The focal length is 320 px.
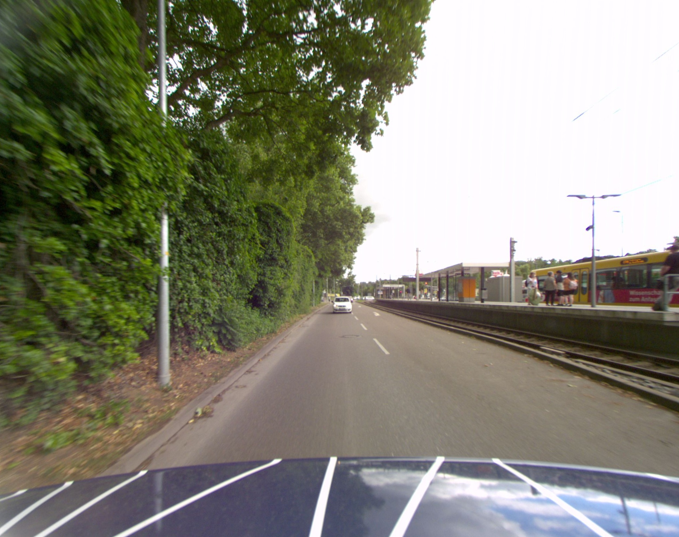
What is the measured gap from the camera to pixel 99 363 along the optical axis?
363 centimetres

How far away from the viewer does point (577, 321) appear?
10.2m

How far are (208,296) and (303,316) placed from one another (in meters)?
15.7

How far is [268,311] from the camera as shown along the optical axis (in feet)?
41.2

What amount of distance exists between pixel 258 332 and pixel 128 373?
6.05m

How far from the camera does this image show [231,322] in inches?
284

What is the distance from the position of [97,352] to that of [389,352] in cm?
706

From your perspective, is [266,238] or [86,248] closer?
[86,248]

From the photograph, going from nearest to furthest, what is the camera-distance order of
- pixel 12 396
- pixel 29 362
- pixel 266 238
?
pixel 12 396 → pixel 29 362 → pixel 266 238

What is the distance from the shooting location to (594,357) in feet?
27.7

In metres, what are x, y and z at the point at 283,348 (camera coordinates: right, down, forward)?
(-1.82, 2.60, 9.99)

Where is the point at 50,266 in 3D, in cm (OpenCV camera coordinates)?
(-287, -1, 311)

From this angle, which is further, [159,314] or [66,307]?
[159,314]

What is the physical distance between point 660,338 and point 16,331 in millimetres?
12557

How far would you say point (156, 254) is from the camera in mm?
4577

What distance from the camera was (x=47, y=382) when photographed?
2.70 meters

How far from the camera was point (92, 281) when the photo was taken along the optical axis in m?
3.77

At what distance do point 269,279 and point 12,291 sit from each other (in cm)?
888

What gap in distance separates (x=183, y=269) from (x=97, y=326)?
2.65 meters

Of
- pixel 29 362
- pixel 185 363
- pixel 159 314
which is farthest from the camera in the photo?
pixel 185 363

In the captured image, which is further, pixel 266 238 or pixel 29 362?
pixel 266 238

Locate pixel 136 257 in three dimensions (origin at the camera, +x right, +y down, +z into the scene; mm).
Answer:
(-2815, -137, 4368)

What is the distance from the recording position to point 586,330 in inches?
418
